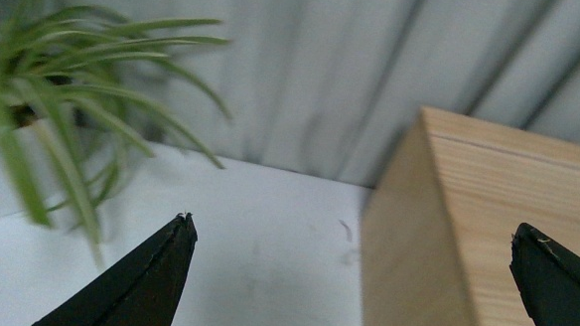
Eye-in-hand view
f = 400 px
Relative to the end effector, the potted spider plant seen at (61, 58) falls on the left.
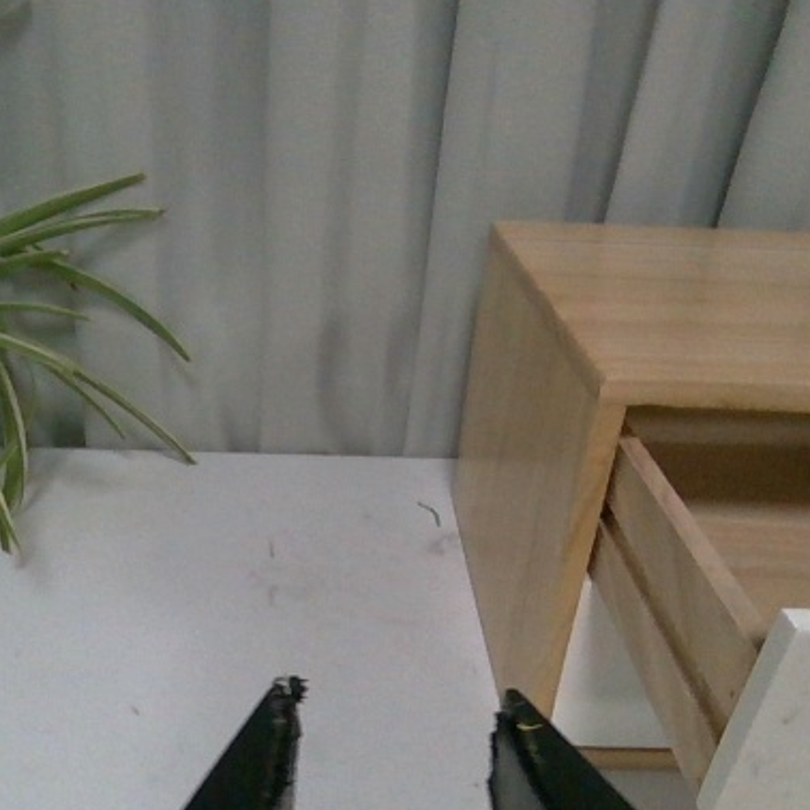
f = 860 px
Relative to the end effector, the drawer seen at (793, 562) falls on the right.
